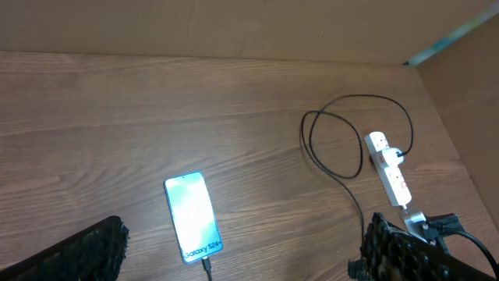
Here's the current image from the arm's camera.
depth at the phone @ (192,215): 48 cm
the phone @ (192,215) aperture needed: 8 cm
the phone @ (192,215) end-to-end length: 16 cm
